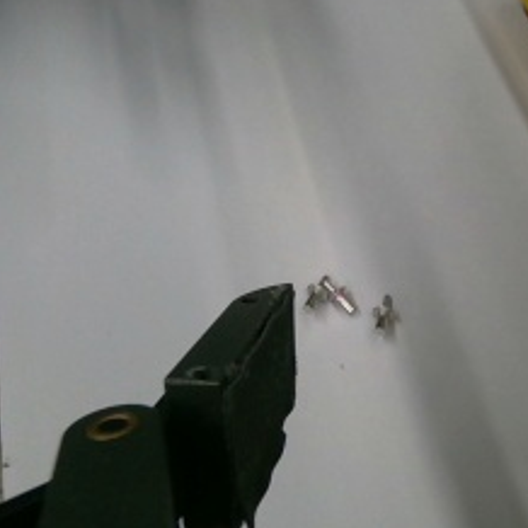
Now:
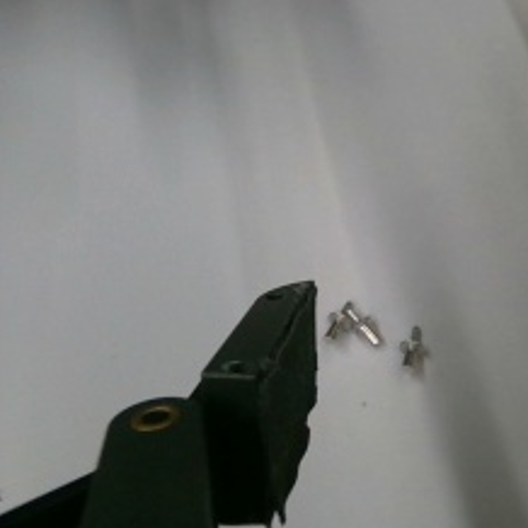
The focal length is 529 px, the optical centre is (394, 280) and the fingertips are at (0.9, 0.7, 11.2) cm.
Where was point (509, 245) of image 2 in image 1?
[473, 222]
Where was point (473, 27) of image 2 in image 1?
[434, 27]
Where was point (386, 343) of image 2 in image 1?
[360, 310]
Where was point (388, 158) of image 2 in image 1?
[360, 149]
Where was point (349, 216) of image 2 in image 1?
[324, 201]
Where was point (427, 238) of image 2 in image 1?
[396, 217]
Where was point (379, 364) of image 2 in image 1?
[353, 329]
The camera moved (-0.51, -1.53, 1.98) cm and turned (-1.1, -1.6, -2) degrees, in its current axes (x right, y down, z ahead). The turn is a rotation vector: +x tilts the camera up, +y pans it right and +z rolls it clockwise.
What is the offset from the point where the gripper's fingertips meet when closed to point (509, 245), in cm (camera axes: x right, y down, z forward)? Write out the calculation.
Same point in image 1: (473, 222)
Lens distortion: small
Corrected for the turn = (473, 222) rotated by (1.1, 1.6, 2) degrees = (491, 214)
Shift in y = 214 - 245 = -31 px
Pixels from centre = 214 - 280 = -66 px
Depth = (focal length * move down - pixels from centre * move ahead) / shift = (529 * (-1.53) - (-66) * 1.98) / (-31) = (-809.37 - (-130.68)) / (-31) = -678.69 / (-31) = 21.9 cm
Right of the camera = (x - centre x) * depth / focal length = (509 - 394) * 21.9 / 529 = 4.8 cm
Down from the camera = (y - centre y) * depth / focal length = (245 - 280) * 21.9 / 529 = -1.4 cm
Offset = (right, down, depth) - fingertips = (4.8, -1.4, 21.9) - (0.9, 0.7, 11.2) = (3.9, -2.1, 10.7) cm
Between the fingers? no
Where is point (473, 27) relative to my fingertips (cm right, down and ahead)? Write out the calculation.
Same point in image 1: (434, 27)
Lens distortion: small
Corrected for the turn = (434, 27) rotated by (1.1, 1.6, 2) degrees = (458, 16)
Shift in x = 458 - 473 = -15 px
Pixels from centre = 458 - 394 = 64 px
Depth = (focal length * move right - pixels from centre * move ahead) / shift = (529 * (-0.51) - 64 * 1.98) / (-15) = (-269.79 - 126.72) / (-15) = -396.51 / (-15) = 26.4 cm
Right of the camera = (x - centre x) * depth / focal length = (473 - 394) * 26.4 / 529 = 3.9 cm
Down from the camera = (y - centre y) * depth / focal length = (27 - 280) * 26.4 / 529 = -12.6 cm
Offset = (right, down, depth) - fingertips = (3.9, -12.6, 26.4) - (0.9, 0.7, 11.2) = (3.0, -13.3, 15.2) cm
Between the fingers? no
